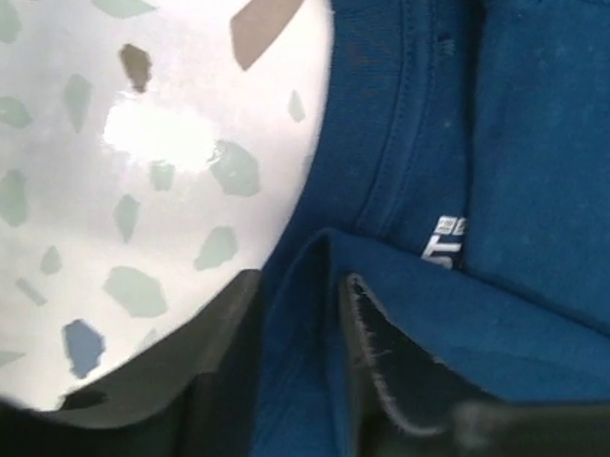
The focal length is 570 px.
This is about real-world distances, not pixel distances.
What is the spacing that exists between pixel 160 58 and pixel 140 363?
8.7 centimetres

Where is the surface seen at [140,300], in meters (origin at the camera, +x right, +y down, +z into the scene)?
(-0.050, 0.022, 0.177)

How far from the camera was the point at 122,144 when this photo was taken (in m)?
0.158

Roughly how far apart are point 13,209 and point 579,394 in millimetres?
174

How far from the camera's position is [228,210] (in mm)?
165

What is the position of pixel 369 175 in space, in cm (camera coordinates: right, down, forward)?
(1.8, -1.5, 15.6)

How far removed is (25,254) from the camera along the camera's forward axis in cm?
17.2

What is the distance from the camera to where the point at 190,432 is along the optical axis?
7.3 centimetres

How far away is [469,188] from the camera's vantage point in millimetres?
156

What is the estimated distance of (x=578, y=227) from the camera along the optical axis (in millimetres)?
158

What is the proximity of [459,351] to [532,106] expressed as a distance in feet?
0.233

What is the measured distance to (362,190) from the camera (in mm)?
157

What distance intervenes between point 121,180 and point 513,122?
4.24 inches

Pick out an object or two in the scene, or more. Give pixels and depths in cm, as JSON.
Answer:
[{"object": "collar", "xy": [369, 112], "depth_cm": 14.9}]

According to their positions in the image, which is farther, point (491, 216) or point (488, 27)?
point (491, 216)

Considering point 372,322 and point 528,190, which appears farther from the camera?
point 528,190

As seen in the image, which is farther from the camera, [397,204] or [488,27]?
[397,204]

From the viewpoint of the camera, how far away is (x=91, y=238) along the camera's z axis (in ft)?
0.557
